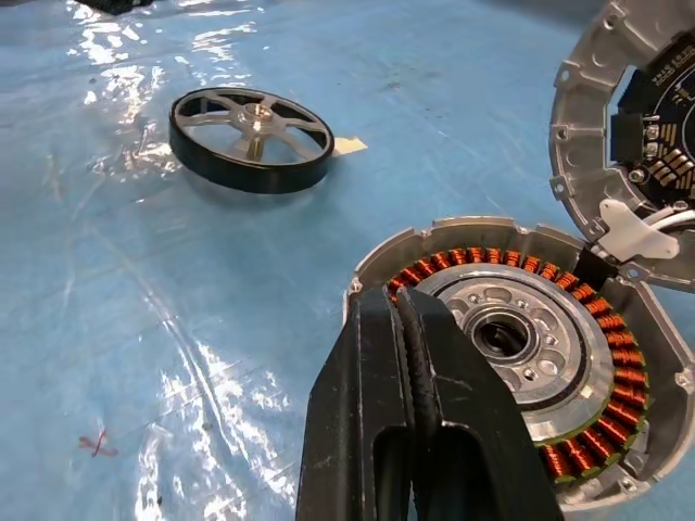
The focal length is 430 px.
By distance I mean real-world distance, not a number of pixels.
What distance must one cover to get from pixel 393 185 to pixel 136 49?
0.30 m

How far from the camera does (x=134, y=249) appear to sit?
0.632 ft

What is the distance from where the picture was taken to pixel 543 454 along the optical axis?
10.6cm

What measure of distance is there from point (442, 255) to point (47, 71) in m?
0.37

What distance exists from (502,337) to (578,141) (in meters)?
0.07

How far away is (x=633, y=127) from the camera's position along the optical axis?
0.411 ft

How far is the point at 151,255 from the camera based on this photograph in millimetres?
190

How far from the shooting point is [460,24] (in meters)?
0.41

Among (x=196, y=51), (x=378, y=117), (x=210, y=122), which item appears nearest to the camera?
(x=210, y=122)

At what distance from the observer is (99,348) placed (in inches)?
6.14

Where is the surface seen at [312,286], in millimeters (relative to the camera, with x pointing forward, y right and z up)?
(176, -13, -9)

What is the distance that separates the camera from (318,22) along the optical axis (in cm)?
42.3

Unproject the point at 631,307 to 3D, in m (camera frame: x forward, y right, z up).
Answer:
(0.131, 0.088, -0.013)

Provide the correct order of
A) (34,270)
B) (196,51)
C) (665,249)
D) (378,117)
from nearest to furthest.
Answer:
(665,249), (34,270), (378,117), (196,51)

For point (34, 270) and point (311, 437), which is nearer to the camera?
point (311, 437)

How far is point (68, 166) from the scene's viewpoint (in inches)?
9.53

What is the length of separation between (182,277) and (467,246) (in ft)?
0.38

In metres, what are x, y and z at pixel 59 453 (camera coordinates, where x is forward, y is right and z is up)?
(0.130, -0.088, -0.058)

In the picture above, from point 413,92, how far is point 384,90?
20 millimetres

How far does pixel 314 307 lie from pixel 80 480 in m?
0.09

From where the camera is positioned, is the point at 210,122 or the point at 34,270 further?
the point at 210,122

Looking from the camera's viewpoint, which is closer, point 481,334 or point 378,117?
point 481,334

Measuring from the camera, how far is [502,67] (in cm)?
33.7
